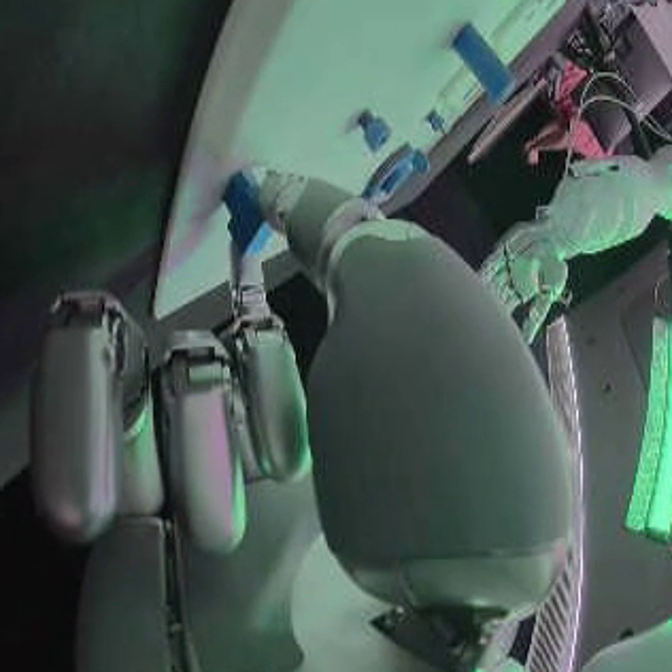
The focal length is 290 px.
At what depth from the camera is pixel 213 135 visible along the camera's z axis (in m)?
0.08

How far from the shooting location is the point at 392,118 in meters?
0.17

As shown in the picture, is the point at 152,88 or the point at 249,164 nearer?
the point at 152,88

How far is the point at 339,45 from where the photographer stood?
0.07 metres

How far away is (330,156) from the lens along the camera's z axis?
5.92 inches

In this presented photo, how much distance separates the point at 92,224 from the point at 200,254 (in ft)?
0.23

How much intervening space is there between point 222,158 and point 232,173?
0.01m

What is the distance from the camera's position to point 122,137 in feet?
0.20

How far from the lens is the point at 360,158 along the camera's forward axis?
0.19m

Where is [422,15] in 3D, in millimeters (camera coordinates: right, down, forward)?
(36, -100, 82)

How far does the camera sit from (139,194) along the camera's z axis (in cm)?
8.4

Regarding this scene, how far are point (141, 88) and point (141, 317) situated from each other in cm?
12.5

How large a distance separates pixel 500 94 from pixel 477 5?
0.137 feet

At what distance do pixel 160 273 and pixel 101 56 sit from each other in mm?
98

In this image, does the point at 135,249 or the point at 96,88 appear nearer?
the point at 96,88

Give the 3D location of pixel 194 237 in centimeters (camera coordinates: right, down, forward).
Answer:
(-6.8, -3.8, 12.5)

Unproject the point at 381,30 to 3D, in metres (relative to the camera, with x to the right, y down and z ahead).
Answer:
(0.018, -0.086, 0.078)

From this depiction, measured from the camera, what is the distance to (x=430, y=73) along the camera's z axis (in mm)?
141

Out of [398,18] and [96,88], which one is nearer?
[96,88]

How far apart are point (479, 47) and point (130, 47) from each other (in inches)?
6.02

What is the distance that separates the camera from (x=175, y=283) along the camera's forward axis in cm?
14.9
